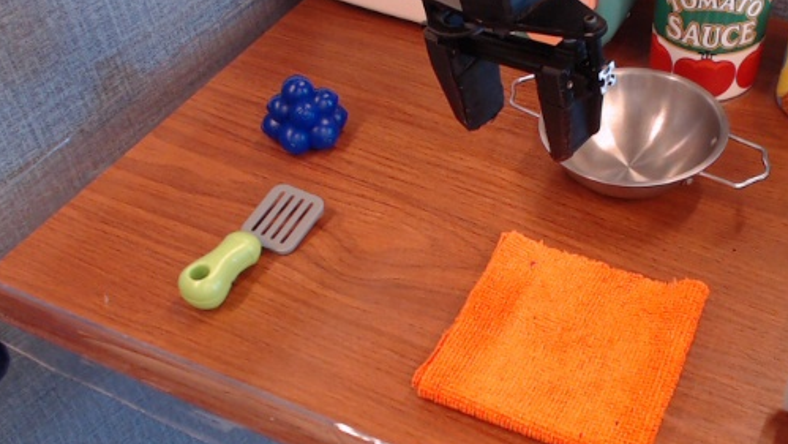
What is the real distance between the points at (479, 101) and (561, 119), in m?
0.064
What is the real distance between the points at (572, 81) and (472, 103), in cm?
7.3
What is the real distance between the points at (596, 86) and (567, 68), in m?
0.013
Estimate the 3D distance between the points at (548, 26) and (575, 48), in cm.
1.4
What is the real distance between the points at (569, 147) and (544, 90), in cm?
2.9
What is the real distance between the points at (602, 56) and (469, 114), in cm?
7.8
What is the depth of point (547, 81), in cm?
38.2
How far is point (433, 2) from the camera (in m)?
0.411
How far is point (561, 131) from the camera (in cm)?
39.8
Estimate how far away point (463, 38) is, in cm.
41.8
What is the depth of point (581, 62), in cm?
38.1
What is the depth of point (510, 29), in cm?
38.2
